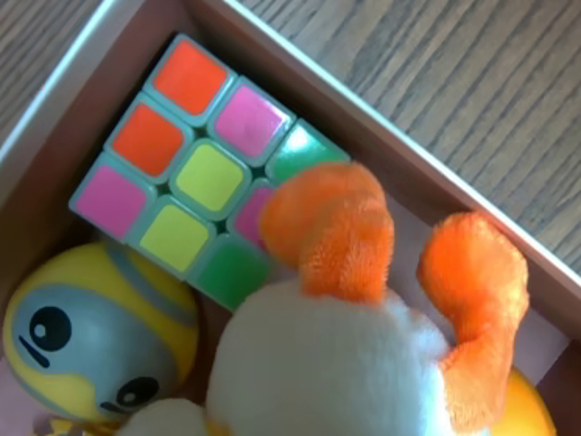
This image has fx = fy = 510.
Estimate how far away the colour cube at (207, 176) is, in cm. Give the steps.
Real size ~ 5.4 cm
Opposite edges: (152, 259), (263, 94)
Apparent size = sqrt((263 - 152)**2 + (259 - 94)**2) = 199 px
Distance from the camera = focal length * real size / apparent size = 510 * 5.4 / 199 = 13.8 cm
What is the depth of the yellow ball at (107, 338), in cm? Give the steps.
Real size ~ 5.3 cm
Opposite edges: (27, 279), (174, 389)
Apparent size = sqrt((174 - 27)**2 + (389 - 279)**2) = 184 px
Distance from the camera = focal length * real size / apparent size = 510 * 5.3 / 184 = 14.7 cm
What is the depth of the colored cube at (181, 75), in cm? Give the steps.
Real size ~ 1.8 cm
Opposite edges: (159, 60), (219, 101)
Apparent size = sqrt((219 - 159)**2 + (101 - 60)**2) = 73 px
Distance from the camera = focal length * real size / apparent size = 510 * 1.8 / 73 = 12.6 cm
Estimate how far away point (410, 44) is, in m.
0.193
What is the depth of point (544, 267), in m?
0.123
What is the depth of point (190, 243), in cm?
14.0
